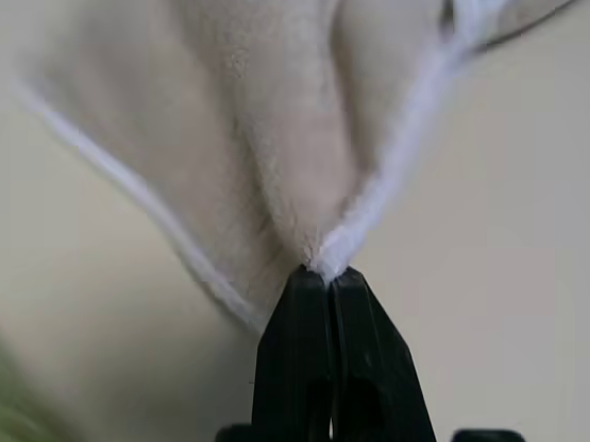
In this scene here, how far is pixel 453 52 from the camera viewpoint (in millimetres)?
242

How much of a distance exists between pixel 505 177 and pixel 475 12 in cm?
10.6

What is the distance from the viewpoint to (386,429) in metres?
0.063

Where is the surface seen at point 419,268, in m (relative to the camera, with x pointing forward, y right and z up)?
(0.193, 0.057, -0.022)

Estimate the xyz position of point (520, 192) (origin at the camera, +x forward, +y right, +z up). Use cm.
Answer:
(21.8, 11.6, 1.4)

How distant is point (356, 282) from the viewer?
3.97 inches

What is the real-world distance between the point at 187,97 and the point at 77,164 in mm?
73

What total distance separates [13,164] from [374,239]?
19.8 cm

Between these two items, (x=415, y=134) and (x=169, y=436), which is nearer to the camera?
(x=169, y=436)

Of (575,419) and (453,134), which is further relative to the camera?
(453,134)

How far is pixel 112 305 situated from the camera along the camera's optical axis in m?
0.182

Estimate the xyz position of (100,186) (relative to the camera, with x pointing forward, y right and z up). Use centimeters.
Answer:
(21.2, -10.0, 1.8)

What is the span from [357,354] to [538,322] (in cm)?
14.0

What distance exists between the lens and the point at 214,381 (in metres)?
0.165

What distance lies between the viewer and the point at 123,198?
0.203 m

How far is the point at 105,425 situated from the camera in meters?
0.155

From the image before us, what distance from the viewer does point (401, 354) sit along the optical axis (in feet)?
0.260

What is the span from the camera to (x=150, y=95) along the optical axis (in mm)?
214

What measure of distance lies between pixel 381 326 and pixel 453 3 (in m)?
0.239

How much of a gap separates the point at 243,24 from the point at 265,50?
0.071 ft
